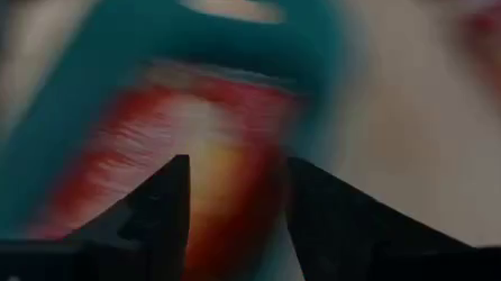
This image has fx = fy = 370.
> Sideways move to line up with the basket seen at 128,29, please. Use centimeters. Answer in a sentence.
I'd say 7.0 centimetres to the left.
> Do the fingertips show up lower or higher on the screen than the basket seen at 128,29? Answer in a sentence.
In the shot, the fingertips appear lower than the basket seen at 128,29.
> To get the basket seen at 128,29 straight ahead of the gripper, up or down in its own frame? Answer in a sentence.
Move the gripper up.
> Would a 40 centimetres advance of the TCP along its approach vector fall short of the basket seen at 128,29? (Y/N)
N.
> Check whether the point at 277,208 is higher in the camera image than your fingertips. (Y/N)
N.
